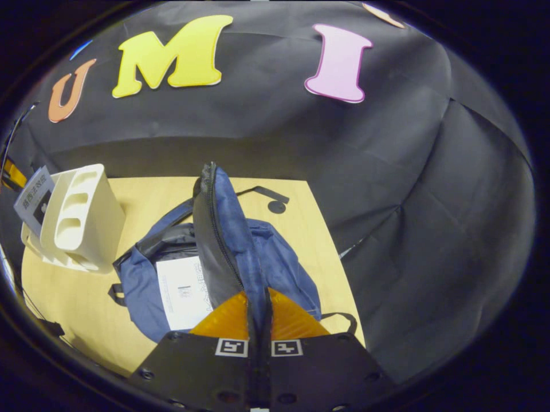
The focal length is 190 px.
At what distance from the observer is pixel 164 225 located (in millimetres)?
435

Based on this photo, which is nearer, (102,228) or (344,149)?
(102,228)

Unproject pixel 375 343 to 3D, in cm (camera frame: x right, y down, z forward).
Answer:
(59.1, 81.9, 64.4)

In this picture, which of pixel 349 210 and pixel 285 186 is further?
pixel 349 210

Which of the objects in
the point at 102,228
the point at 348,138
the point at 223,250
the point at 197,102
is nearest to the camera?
the point at 223,250

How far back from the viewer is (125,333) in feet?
0.681

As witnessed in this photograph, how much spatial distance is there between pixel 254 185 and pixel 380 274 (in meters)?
0.764

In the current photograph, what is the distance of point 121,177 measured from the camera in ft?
1.789

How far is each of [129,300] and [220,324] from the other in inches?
13.75

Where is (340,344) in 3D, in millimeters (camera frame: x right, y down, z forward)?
(32, 69, 59)

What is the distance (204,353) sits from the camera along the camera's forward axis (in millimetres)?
51

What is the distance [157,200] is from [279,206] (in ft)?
1.268

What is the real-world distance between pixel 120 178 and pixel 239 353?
0.782 meters

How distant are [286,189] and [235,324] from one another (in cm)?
59.8

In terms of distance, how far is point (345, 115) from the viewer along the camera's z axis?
1.541ft

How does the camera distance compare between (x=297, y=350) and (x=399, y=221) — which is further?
(x=399, y=221)

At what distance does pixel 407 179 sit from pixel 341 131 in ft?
1.203

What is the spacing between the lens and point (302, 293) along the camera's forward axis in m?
0.331

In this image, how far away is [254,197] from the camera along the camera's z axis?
23.46 inches

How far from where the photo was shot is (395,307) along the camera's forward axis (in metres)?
0.637

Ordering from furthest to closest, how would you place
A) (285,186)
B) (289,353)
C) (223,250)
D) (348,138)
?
(285,186)
(348,138)
(223,250)
(289,353)

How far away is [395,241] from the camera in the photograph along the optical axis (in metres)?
0.722

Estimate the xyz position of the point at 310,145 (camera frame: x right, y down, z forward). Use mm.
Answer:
(113, -218, 559)
